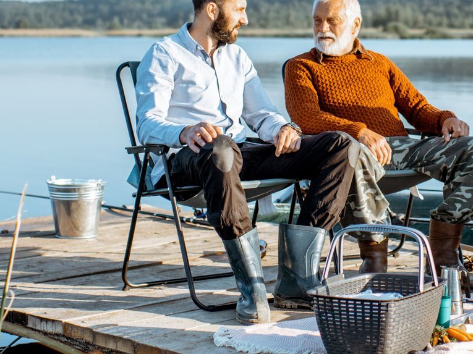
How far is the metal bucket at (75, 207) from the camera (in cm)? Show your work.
Edge pixels: (75, 179), (75, 238)
Real size ≈ 27.3 cm
Apparent size = 238 - 179 = 59 px
Focal length ≈ 1060 px
Depth = focal length × real size / apparent size = 1060 × 27.3 / 59 = 490.5 cm
